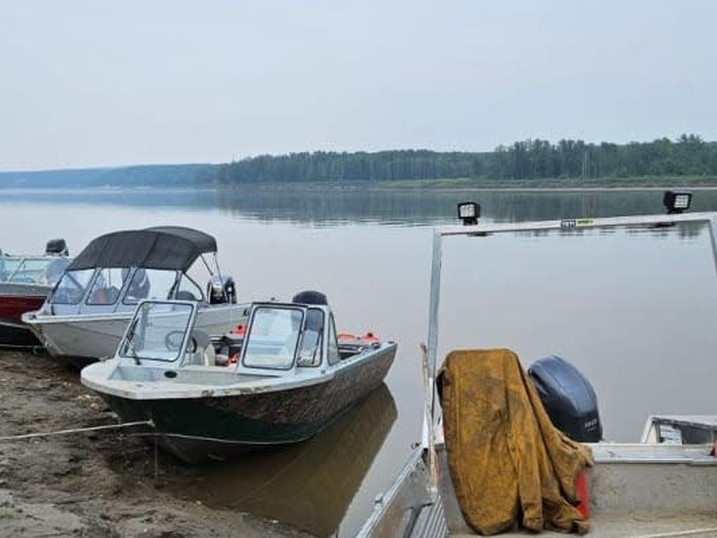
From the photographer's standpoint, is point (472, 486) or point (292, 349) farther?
point (292, 349)

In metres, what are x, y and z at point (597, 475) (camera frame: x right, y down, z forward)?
(1.74, 1.51, 7.35)

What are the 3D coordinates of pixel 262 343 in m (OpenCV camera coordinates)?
(-1.17, 0.91, 11.76)

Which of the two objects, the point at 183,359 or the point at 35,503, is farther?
the point at 183,359

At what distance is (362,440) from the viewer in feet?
46.1

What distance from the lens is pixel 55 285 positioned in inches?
608

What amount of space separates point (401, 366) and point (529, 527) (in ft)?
42.8

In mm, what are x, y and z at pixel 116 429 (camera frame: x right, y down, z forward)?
(-2880, 1911, 11426)

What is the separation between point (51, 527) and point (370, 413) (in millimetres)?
7933

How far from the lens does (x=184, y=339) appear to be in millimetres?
11941

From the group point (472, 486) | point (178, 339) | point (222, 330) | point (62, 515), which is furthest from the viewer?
point (222, 330)

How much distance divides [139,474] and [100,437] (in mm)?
1349

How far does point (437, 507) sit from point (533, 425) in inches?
34.4

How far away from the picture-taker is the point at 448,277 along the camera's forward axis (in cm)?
3394

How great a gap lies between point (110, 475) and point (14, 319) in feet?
26.9

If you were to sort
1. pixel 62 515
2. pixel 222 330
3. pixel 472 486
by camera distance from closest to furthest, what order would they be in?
pixel 472 486 → pixel 62 515 → pixel 222 330

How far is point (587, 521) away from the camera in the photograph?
22.6 feet

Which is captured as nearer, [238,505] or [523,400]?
[523,400]

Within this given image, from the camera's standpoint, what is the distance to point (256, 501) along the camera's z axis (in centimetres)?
1042

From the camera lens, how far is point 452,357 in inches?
271

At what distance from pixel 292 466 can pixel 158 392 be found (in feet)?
8.85

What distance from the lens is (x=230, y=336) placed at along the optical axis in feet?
42.8

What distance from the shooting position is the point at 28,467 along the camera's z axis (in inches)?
392
